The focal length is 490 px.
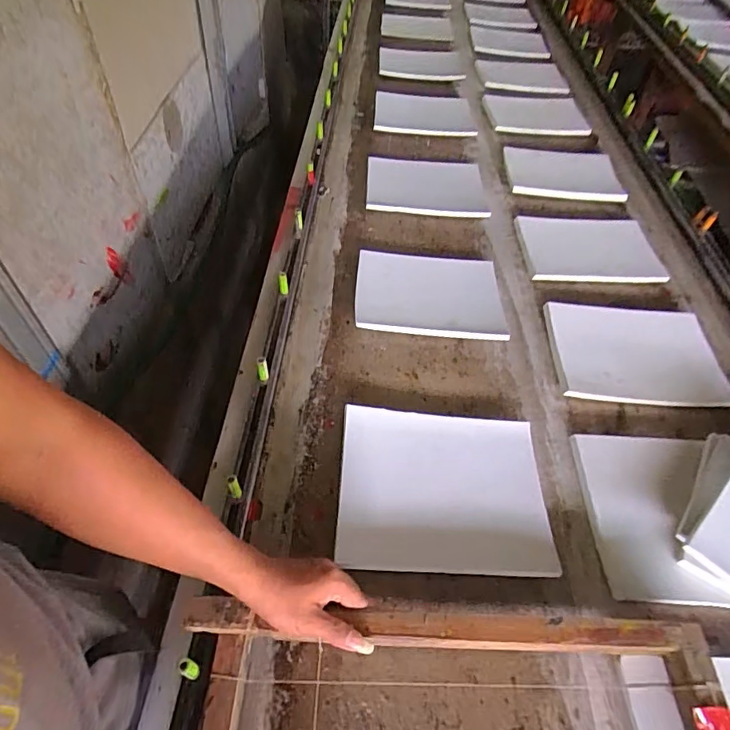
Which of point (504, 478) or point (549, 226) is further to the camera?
point (549, 226)

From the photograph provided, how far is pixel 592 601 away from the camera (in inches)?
22.71

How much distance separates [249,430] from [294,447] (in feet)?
0.227

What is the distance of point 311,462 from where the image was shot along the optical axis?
684 millimetres

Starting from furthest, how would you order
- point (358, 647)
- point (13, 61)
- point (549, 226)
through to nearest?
1. point (549, 226)
2. point (13, 61)
3. point (358, 647)

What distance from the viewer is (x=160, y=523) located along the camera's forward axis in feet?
1.407

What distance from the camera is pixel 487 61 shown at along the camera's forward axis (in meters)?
1.449

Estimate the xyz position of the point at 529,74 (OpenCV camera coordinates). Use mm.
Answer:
(478, -845, 1429)

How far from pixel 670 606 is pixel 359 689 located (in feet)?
1.212

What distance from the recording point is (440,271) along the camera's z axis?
0.915 metres

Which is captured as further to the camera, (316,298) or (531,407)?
(316,298)

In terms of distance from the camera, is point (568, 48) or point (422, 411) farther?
point (568, 48)

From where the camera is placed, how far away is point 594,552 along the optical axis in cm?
61.5

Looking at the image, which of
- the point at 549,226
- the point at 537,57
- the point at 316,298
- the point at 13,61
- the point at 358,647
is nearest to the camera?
the point at 358,647

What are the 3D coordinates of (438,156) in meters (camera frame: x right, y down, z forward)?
(0.172, -0.489, 1.152)

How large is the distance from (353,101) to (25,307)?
38.05 inches

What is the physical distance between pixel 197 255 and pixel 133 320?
1.022 feet

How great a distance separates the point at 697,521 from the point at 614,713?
9.68 inches

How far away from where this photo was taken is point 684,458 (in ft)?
2.220

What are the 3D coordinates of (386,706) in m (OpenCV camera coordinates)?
(0.022, 0.353, 0.507)

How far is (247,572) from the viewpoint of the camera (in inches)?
18.73

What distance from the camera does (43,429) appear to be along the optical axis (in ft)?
1.150

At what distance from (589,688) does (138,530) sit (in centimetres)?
48.3
